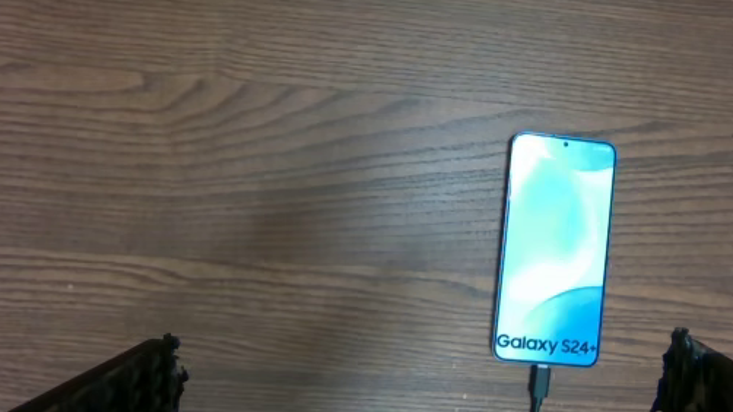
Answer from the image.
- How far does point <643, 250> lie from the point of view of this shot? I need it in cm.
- 32.6 cm.
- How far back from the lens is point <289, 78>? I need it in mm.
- 329 mm.
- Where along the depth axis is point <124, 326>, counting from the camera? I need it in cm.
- 32.6 cm.
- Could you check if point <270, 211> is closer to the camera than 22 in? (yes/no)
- Yes.
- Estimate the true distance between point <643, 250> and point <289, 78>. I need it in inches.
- 10.9 in.
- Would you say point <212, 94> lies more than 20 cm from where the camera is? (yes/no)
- Yes.
